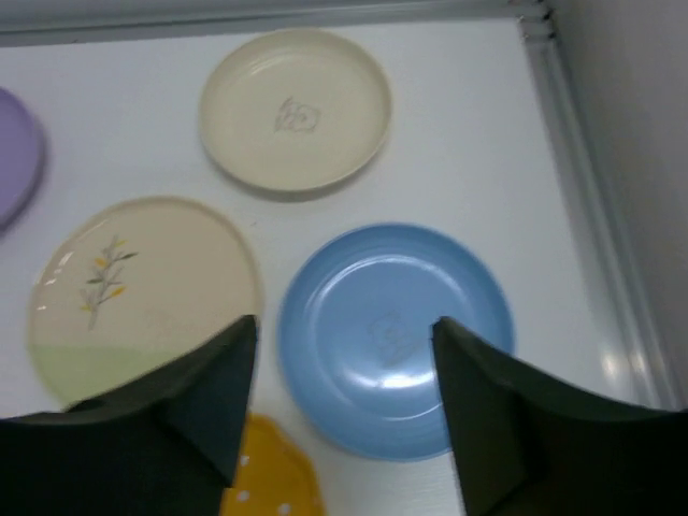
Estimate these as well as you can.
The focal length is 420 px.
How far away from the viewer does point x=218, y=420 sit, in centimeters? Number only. 10.4
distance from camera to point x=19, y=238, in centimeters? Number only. 40.8
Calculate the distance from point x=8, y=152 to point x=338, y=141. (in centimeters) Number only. 34.5
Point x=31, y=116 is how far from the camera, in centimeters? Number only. 44.3
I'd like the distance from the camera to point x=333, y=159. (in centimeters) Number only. 43.0
